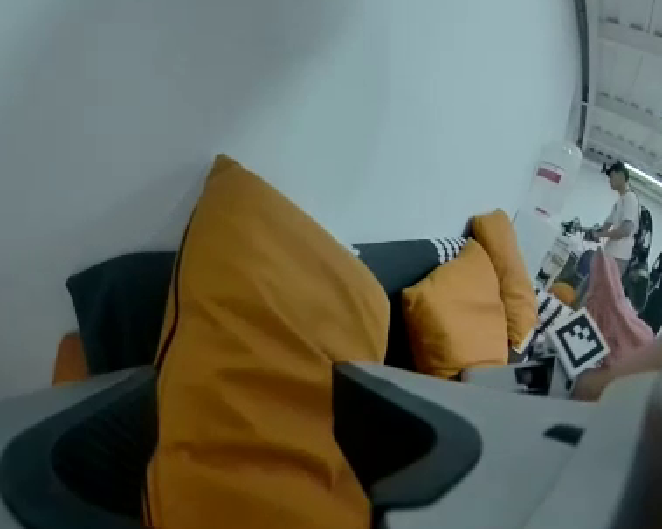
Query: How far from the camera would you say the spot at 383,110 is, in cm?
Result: 43.8cm from the camera.
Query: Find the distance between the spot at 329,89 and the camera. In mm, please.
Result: Approximately 342mm.
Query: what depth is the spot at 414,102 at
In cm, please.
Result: Approximately 48.6cm.
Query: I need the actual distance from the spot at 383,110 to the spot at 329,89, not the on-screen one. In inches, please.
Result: Straight line: 5.4in.
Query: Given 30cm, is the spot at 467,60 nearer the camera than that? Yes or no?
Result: no
